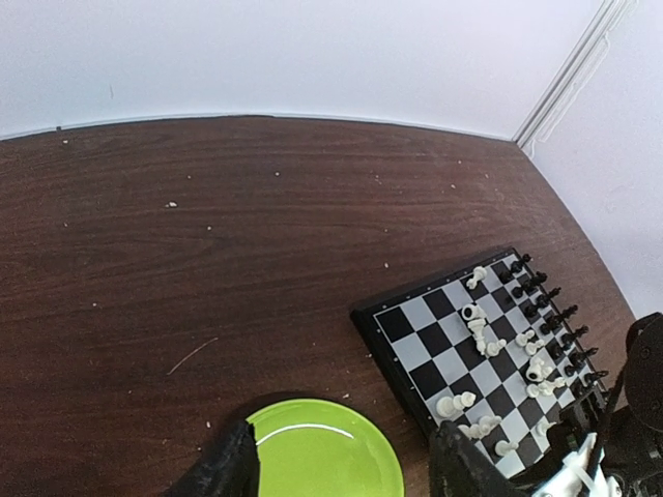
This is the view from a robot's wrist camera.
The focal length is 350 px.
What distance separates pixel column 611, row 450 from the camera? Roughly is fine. Around 16 cm
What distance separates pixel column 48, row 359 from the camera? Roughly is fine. Around 22 cm
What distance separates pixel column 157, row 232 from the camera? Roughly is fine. Around 33 cm
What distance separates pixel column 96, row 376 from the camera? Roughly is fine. Around 23 cm
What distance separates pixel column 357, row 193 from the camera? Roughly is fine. Around 45 cm
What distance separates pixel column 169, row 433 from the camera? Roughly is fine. Around 23 cm
